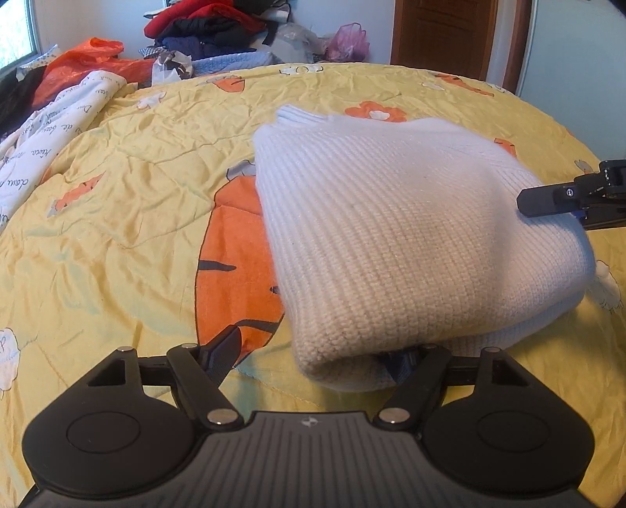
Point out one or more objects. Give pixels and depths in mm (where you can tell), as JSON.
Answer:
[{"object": "orange bag", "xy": [81, 66]}, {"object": "white knit sweater", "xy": [398, 218], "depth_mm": 122}, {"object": "yellow bedspread", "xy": [129, 218], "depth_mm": 237}, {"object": "wooden door", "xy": [442, 35], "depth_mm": 1633}]

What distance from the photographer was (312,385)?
0.501 ft

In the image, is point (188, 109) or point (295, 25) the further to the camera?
point (295, 25)

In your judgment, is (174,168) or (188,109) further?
(188,109)

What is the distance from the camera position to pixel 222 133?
13.59 inches

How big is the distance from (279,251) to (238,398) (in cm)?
8.7

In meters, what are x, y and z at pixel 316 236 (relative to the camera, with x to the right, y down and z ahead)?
(0.004, -0.010, 0.121)

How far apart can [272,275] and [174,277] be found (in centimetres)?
7.2

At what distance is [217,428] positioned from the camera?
0.184 feet

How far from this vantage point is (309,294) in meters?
0.11

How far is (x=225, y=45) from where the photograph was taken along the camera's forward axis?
1.20m

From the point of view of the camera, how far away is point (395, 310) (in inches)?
3.80

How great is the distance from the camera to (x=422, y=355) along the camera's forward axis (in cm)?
9.4

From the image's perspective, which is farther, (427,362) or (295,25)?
(295,25)

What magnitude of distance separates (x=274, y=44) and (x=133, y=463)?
1914 mm

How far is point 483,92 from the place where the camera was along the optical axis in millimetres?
533

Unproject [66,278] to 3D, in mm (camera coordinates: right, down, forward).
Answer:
(-210, 16, 190)

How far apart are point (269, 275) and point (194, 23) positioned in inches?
63.89
